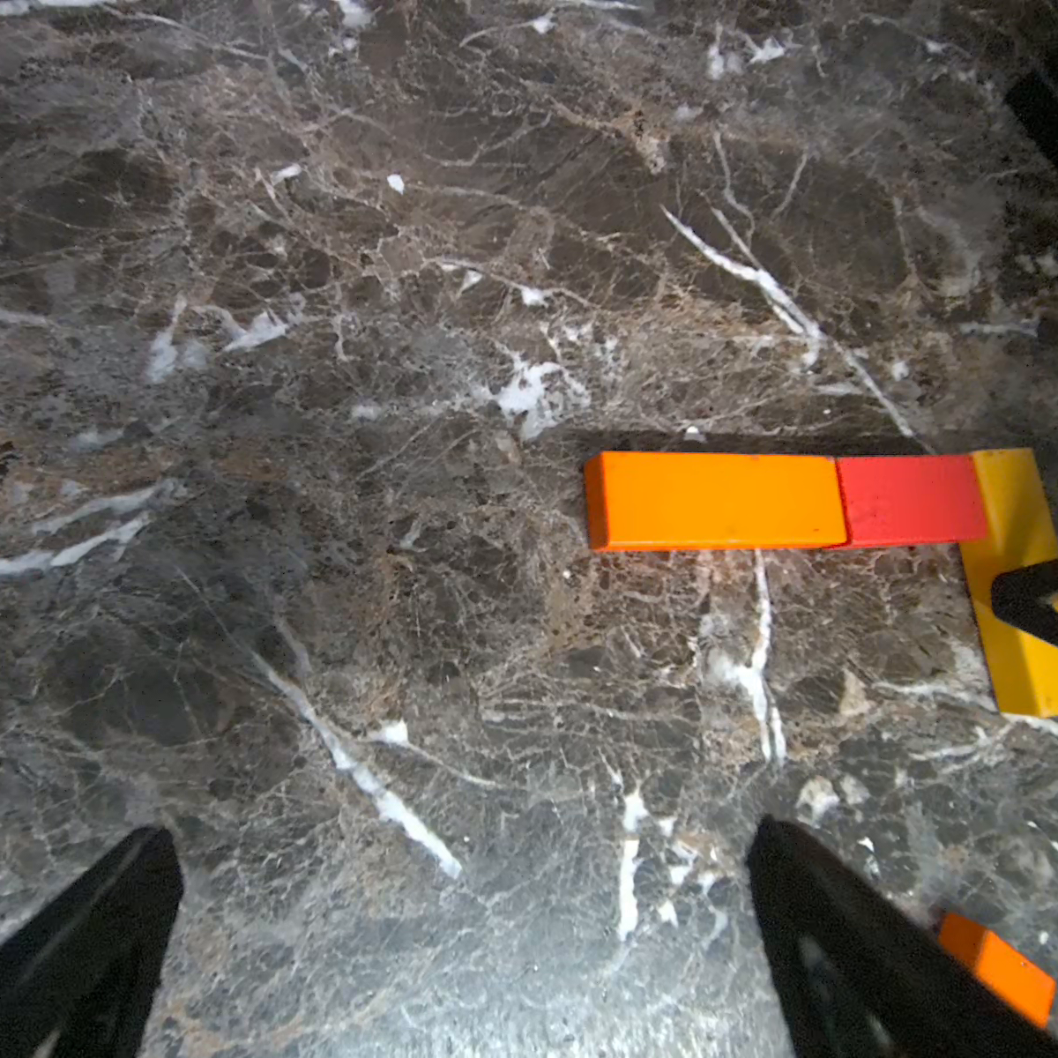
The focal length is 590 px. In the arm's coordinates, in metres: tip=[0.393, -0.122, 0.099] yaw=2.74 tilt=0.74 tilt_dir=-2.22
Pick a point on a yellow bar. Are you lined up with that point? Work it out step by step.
Yellow bar: at (1043, 681)
Spot straight below the gripper: (395, 769)
Error right in the picture ≈ 0.226 m
Error up in the picture ≈ 0.022 m
Picture right, in the arm's axes = (cos(yaw), sin(yaw)) = (cos(2.74), sin(2.74)) = (-0.920, 0.391)
Picture up, in the arm's axes = (-sin(yaw), cos(yaw)) = (-0.391, -0.920)
Move = error right * picture right + error up * picture up = 0.226 * (-0.920, 0.391) + 0.022 * (-0.391, -0.920) = (-0.217, 0.068) m
New position = tip + move = (0.393, -0.122) + (-0.217, 0.068) = (0.176, -0.054) m
Length of the move = sqrt((-0.217)^2 + 0.068^2) = 0.227 m
Lined up (within 0.02 m)? 0.227 >= 0.02, so no
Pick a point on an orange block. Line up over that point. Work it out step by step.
Orange block: at (666, 501)
Spot straight below the gripper: (395, 769)
Error right in the picture ≈ 0.084 m
Error up in the picture ≈ 0.076 m
Picture right, in the arm's axes = (cos(yaw), sin(yaw)) = (cos(2.74), sin(2.74)) = (-0.920, 0.391)
Picture up, in the arm's axes = (-sin(yaw), cos(yaw)) = (-0.391, -0.920)
Move = error right * picture right + error up * picture up = 0.084 * (-0.920, 0.391) + 0.076 * (-0.391, -0.920) = (-0.107, -0.037) m
New position = tip + move = (0.393, -0.122) + (-0.107, -0.037) = (0.286, -0.159) m
Length of the move = sqrt((-0.107)^2 + (-0.037)^2) = 0.113 m
Already lined up (within 0.02 m)? 0.113 >= 0.02, so no
